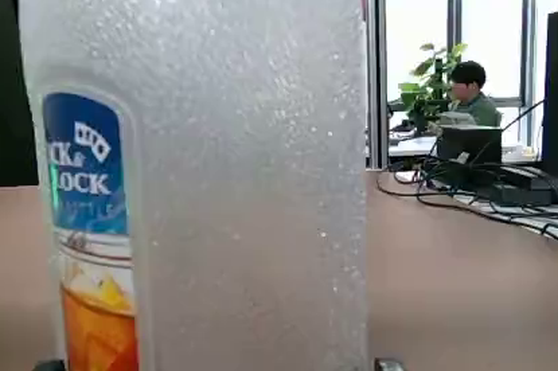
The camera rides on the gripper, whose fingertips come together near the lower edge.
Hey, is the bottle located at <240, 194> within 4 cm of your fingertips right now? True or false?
false
